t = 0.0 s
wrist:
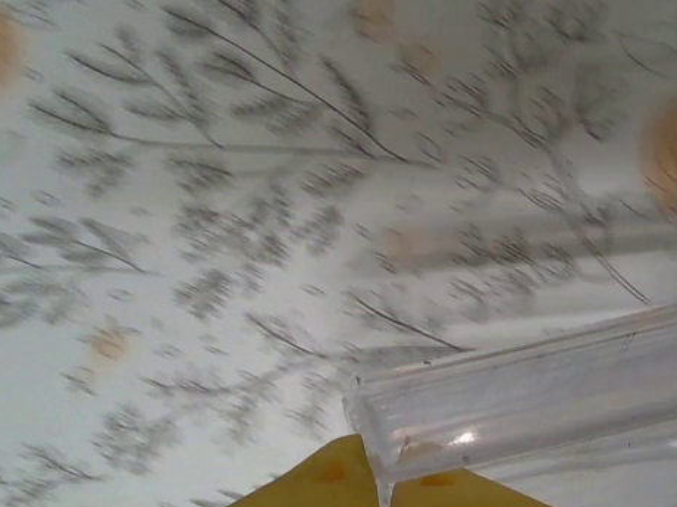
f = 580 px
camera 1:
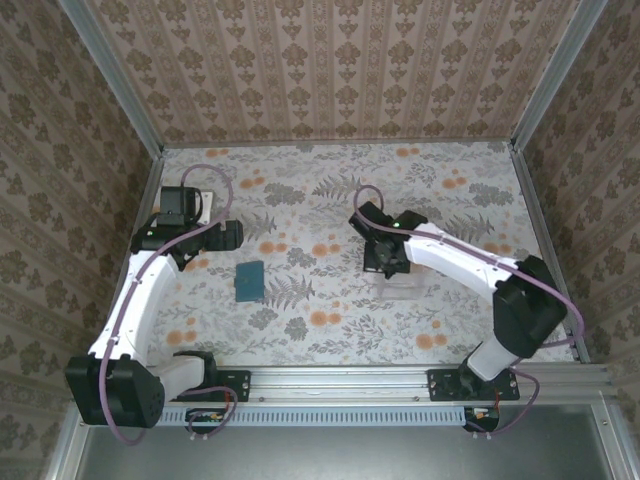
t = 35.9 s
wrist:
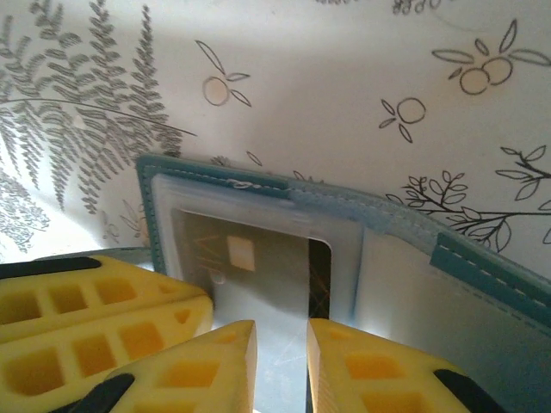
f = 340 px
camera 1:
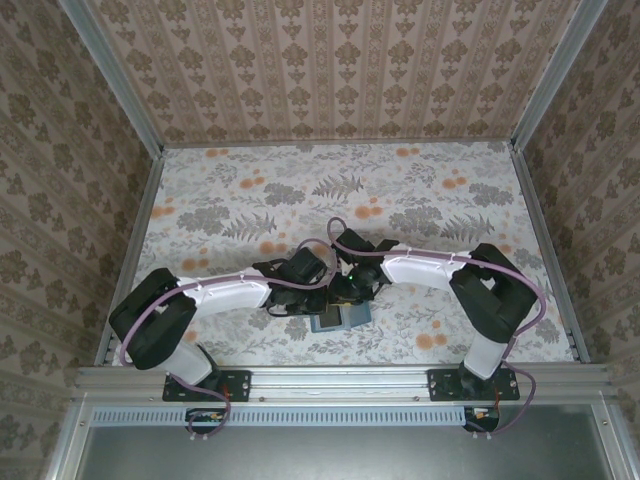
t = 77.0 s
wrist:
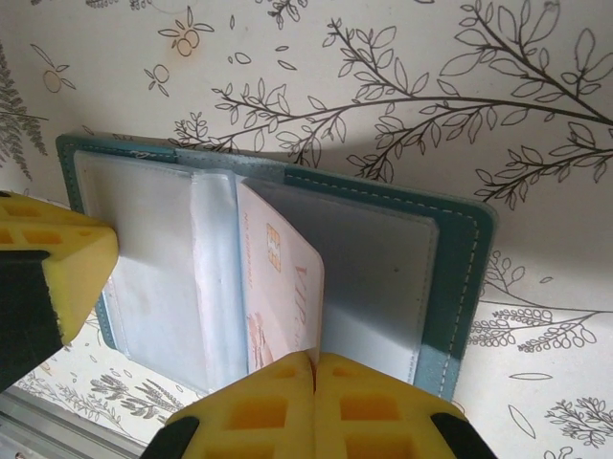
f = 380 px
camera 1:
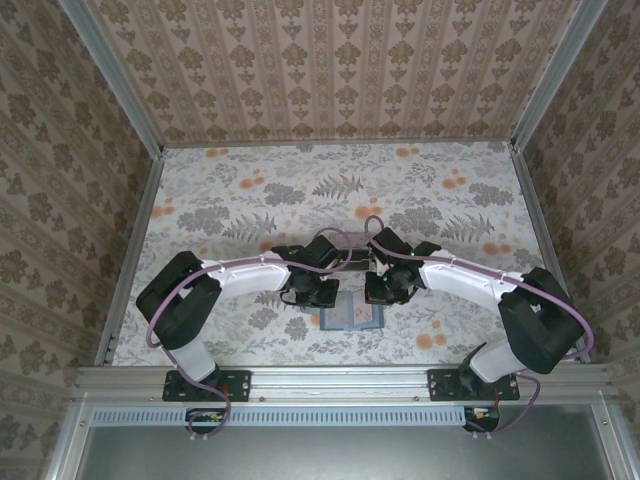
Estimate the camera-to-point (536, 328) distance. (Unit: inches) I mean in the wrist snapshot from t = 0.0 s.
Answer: 6.9
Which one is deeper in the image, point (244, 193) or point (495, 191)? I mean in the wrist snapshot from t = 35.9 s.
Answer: point (244, 193)
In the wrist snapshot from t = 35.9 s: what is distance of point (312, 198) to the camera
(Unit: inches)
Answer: 3.5
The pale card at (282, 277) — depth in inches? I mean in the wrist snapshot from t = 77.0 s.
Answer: 4.0
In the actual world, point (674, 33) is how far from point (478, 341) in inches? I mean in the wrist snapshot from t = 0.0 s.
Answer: 4.2
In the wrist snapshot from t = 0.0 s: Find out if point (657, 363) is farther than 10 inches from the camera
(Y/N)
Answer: N
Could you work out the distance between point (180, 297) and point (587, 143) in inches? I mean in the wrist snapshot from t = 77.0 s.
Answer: 5.3
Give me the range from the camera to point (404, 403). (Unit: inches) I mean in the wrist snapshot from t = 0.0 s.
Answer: 6.6
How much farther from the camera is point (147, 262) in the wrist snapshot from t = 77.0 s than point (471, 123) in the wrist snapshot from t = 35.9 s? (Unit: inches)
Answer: 2.9
